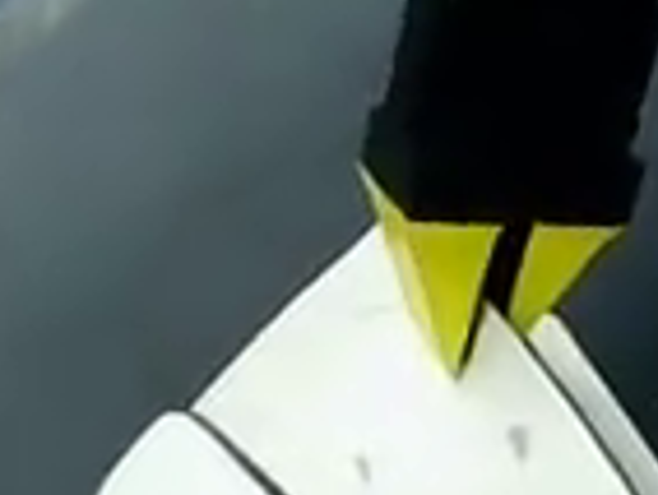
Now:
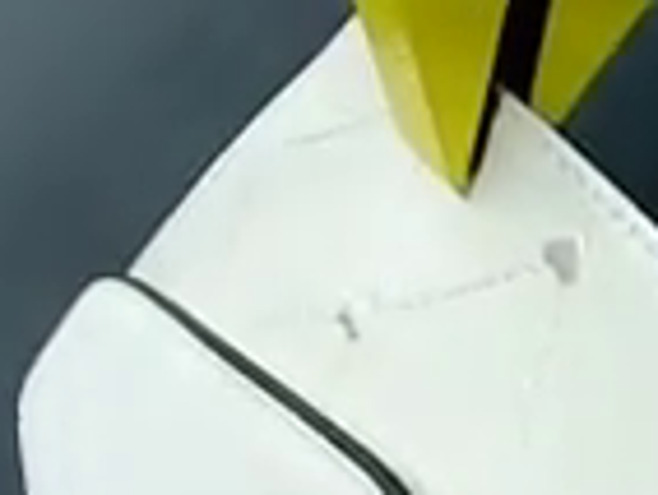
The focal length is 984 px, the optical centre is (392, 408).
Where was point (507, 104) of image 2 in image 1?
[490, 314]
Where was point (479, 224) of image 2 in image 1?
[464, 404]
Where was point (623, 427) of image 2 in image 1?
out of view
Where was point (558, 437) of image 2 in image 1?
out of view
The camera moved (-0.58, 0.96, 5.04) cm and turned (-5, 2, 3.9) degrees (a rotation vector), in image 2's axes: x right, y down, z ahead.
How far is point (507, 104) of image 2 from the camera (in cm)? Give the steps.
Same point in image 1: (490, 314)
Lens distortion: too large to triangulate
Depth: about 14.9 cm
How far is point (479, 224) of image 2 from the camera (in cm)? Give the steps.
Same point in image 1: (464, 404)
Lens distortion: small
Without the rotation = (464, 404) rotated by (5, -2, -3.9) degrees = (426, 314)
Disparity in y = 314 - 224 = 90 px
Pixels from centre = 314 - 408 = -94 px
Depth = (focal length * move down - pixels from centre * move ahead) / disparity = (984 * 0.96 - (-94) * 5.04) / 90 = (944.64 - (-473.76)) / 90 = 1418.4 / 90 = 15.8 cm
